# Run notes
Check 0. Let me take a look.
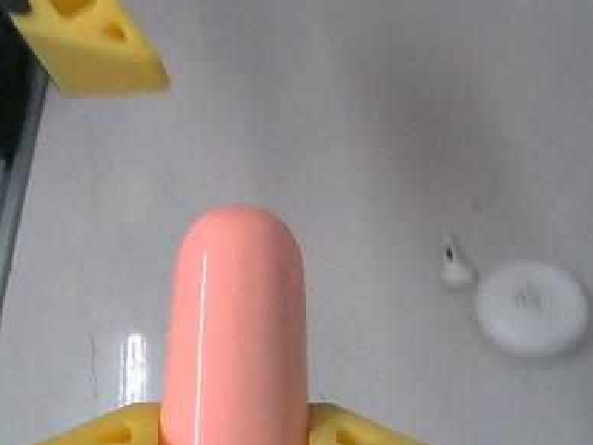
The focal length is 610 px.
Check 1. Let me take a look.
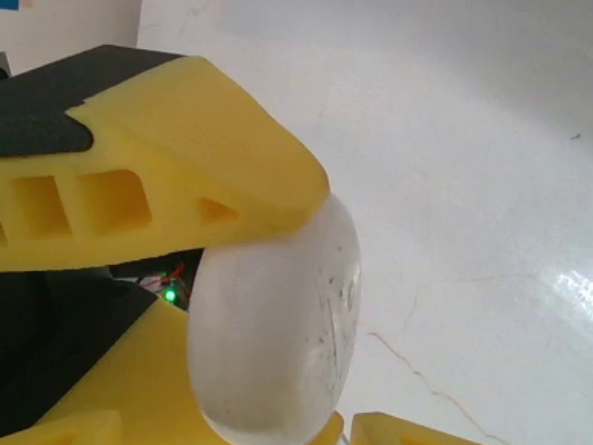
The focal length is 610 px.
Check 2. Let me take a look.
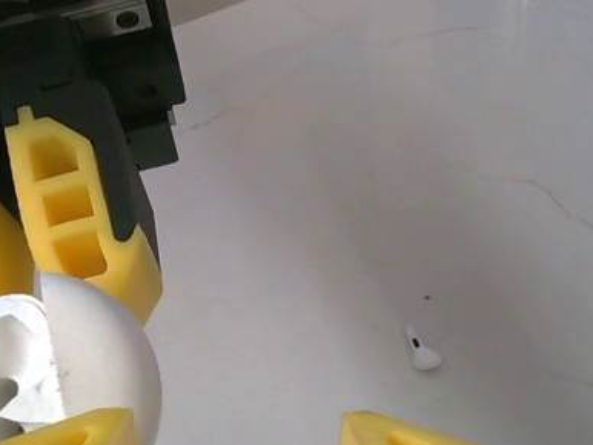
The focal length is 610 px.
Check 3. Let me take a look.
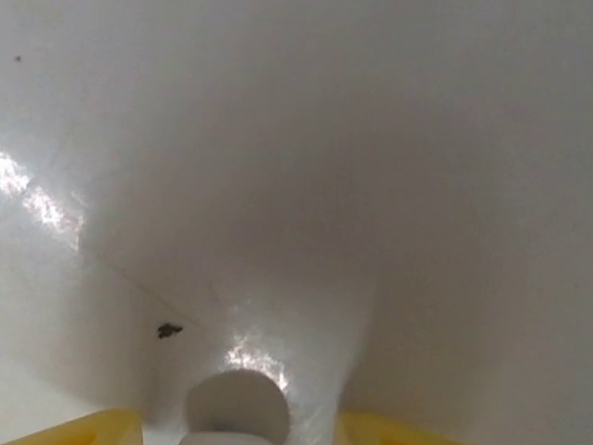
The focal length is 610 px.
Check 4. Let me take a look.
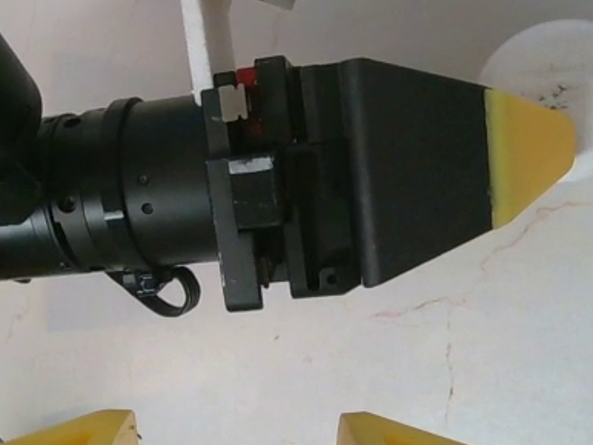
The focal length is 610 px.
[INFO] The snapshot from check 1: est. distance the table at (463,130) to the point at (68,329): 175 mm
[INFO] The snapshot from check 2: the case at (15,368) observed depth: 116 mm
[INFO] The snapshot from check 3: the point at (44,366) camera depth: 91 mm
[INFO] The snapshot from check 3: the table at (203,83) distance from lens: 72 mm
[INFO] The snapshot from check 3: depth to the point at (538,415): 91 mm
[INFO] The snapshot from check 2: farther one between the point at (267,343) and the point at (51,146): the point at (267,343)
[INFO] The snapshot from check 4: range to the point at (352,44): 275 mm
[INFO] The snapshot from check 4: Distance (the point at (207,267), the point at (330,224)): 212 mm
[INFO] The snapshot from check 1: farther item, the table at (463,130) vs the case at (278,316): the table
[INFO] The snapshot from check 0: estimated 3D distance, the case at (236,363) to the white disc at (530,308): 241 mm
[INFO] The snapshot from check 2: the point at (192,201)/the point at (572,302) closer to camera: the point at (572,302)
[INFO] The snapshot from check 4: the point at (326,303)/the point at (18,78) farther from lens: the point at (326,303)
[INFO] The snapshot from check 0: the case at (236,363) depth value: 80 mm
